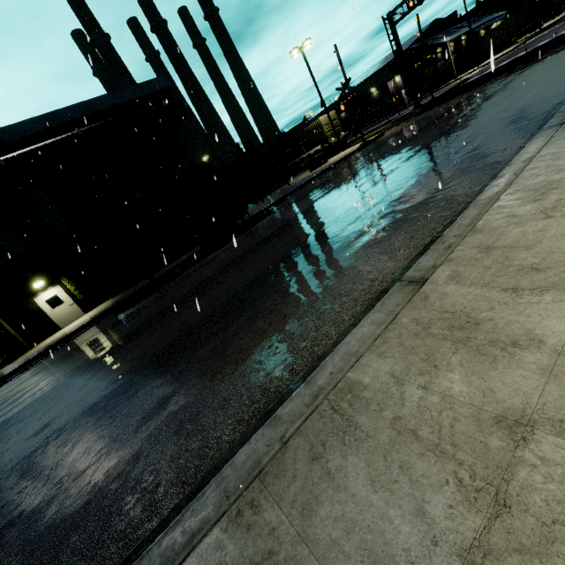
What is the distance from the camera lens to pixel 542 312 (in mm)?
2109

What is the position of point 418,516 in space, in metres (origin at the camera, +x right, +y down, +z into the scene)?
(0.70, 1.22, 1.46)

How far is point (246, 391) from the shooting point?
3523 millimetres

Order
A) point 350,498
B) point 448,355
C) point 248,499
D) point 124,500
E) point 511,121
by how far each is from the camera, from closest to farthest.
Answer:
point 350,498, point 248,499, point 448,355, point 124,500, point 511,121

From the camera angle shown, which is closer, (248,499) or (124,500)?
(248,499)

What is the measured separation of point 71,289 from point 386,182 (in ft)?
62.9

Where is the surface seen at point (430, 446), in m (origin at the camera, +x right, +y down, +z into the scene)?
(0.90, 1.00, 1.72)

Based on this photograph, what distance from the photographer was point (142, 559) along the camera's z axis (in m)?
1.99

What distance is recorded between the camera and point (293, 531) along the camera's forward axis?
169 cm

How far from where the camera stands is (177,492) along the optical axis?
8.92 feet

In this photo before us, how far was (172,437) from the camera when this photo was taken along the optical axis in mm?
3477

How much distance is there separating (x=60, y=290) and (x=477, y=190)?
21.7 metres

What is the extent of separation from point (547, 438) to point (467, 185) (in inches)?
217

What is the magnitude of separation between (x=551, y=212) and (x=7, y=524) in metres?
7.58

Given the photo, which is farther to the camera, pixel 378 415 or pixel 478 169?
pixel 478 169

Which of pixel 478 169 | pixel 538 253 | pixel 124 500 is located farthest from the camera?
pixel 478 169

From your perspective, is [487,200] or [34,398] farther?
[34,398]

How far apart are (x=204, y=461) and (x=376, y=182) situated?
32.7ft

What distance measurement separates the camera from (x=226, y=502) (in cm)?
204

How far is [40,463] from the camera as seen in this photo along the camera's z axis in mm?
4621

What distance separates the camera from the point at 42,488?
12.9ft

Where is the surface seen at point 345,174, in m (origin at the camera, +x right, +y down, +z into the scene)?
(3.57, -6.11, 15.97)

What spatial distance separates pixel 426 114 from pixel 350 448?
87.4 feet
